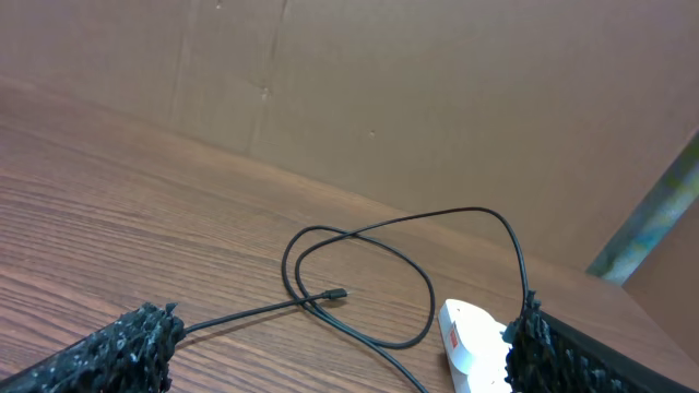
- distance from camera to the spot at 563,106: 0.563 m
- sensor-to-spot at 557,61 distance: 0.540 m
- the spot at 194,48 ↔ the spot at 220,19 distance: 0.064 m
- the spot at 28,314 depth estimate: 0.261 m
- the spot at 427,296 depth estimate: 0.441 m
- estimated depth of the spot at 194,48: 0.576 m
